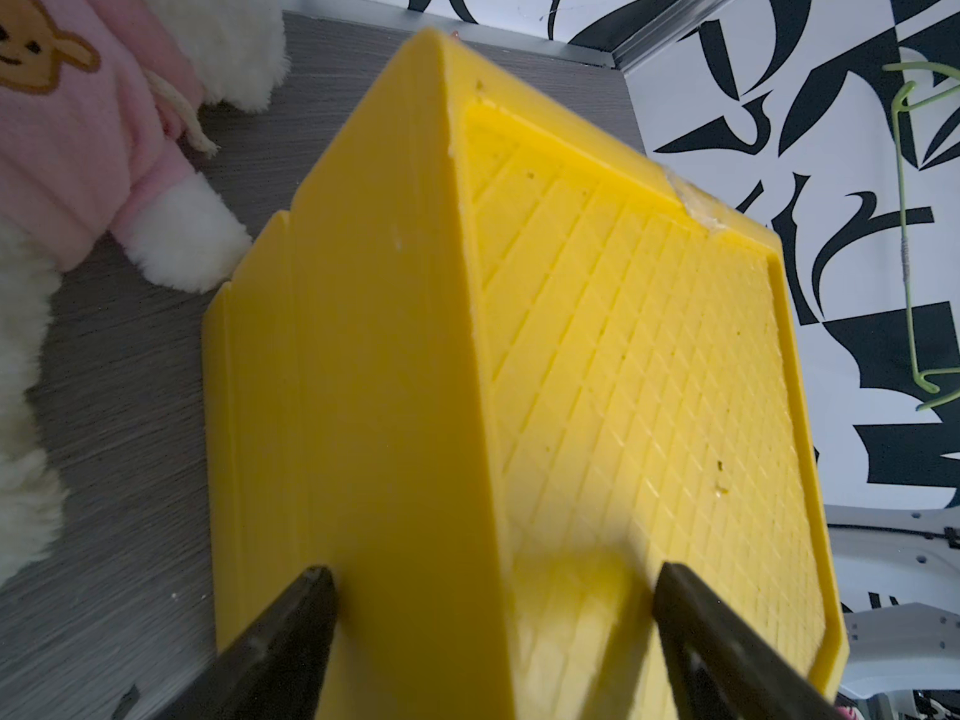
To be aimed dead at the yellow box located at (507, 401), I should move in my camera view up.
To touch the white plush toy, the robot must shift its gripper 14.6 centimetres left, 9.7 centimetres up and 9.5 centimetres forward.
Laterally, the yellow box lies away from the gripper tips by 0.4 centimetres right.
